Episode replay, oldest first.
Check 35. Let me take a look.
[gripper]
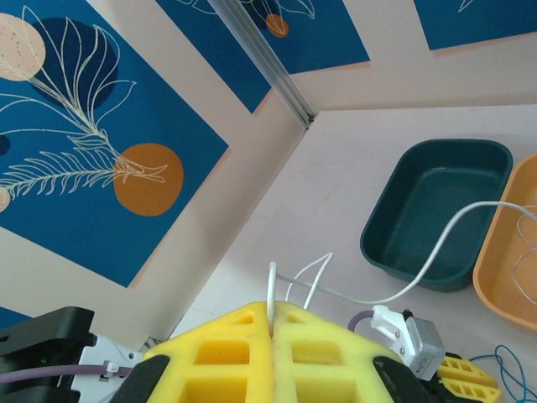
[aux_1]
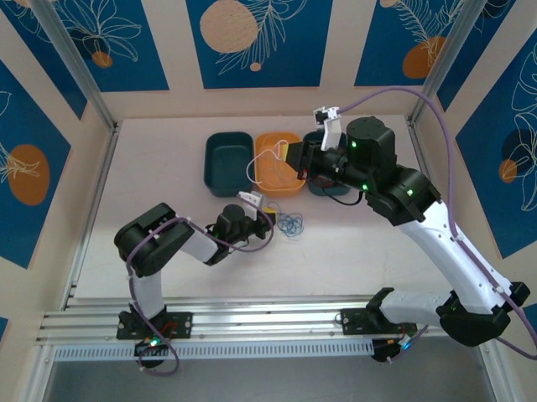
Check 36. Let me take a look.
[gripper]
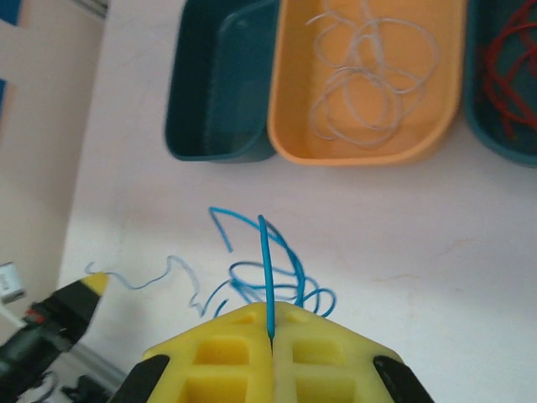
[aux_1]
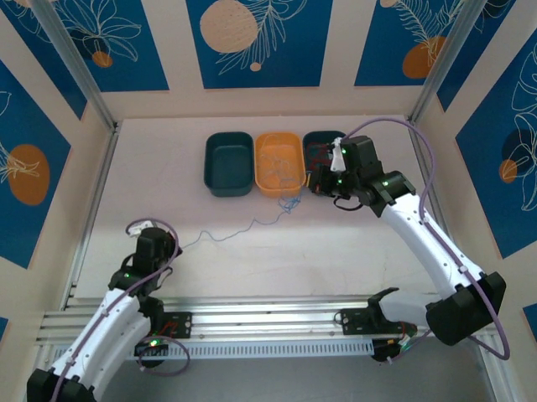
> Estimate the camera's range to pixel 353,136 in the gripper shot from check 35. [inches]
30.6 in
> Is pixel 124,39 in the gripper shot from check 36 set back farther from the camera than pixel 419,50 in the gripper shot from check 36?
Yep
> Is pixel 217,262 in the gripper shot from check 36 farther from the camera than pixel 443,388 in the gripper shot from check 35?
Yep
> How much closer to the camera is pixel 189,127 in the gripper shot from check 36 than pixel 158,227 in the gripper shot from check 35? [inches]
12.2 in
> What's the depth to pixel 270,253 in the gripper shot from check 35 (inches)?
28.2 in
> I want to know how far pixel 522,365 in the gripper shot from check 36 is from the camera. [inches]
9.5 in
